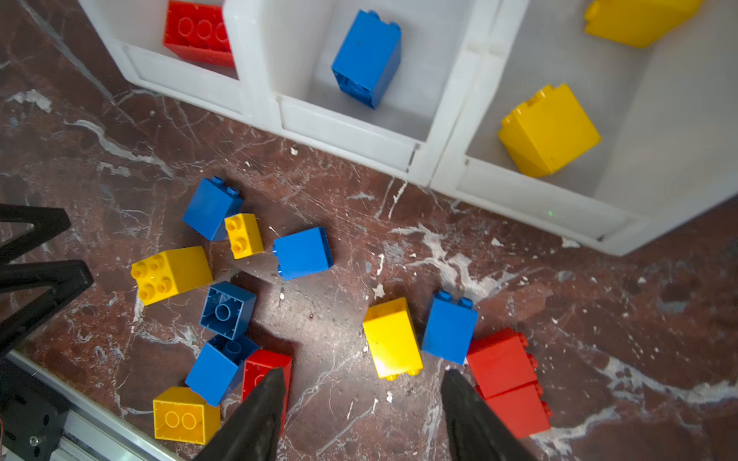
In this image, the depth of the surface at <465, 75> is roughly 11.8 centimeters.
The distance between the lens and the surface at <519, 163> is 18.0 centimeters.
Between the surface at <492, 403> and the surface at <154, 441>, the one that lies farther from the camera is the surface at <154, 441>.
The straight-line distance between the surface at <276, 317> and the surface at <465, 75> is 20.9 centimeters.
The camera is separated from the surface at <276, 317> by 22.4 centimeters.
The range from the camera to the surface at <298, 226> is 21.6 centimeters.
In camera coordinates, the surface at <571, 252> has a depth of 18.6 centimeters.
